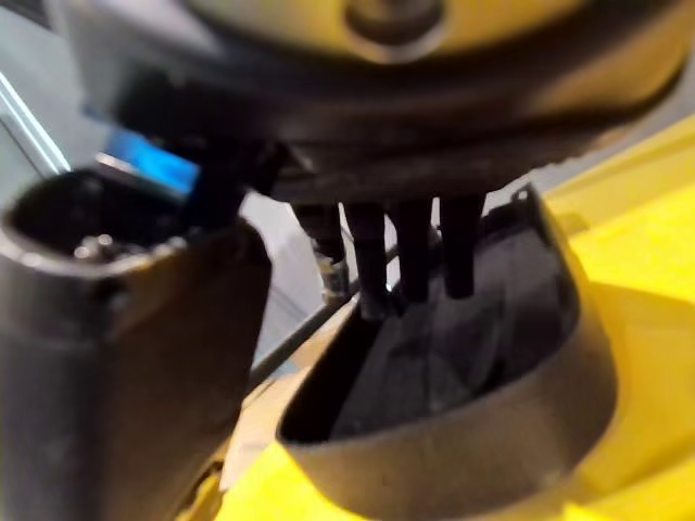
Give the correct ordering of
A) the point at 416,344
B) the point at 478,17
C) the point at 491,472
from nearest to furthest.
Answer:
1. the point at 478,17
2. the point at 491,472
3. the point at 416,344

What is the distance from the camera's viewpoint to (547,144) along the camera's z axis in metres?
0.060

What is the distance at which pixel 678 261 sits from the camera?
0.482 ft

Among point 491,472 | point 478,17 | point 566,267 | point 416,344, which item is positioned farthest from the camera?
point 416,344

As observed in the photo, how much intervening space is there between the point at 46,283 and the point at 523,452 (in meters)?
0.110

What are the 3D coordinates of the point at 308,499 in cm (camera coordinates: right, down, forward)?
(-2.3, 11.8, 16.8)

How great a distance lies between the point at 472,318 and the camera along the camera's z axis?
0.561 ft

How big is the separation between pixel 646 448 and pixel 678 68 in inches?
3.93

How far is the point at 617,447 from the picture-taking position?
99 mm

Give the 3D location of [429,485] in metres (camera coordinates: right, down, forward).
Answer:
(0.022, 0.064, 0.096)

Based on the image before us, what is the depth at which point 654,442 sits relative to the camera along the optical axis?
0.309ft

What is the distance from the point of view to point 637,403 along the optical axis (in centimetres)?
10.7

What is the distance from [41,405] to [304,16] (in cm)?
6.3

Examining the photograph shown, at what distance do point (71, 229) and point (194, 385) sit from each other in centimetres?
3.2

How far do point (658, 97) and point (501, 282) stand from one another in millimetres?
135

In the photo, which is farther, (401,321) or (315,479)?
(401,321)

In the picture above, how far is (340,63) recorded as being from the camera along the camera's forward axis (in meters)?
0.046

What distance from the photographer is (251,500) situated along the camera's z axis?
0.654 feet

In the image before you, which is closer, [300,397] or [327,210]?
[327,210]

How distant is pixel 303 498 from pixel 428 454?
11.3cm

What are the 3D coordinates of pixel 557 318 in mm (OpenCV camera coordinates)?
(84, 21, 136)

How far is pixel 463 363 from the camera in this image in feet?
0.504

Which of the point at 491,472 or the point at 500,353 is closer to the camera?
the point at 491,472
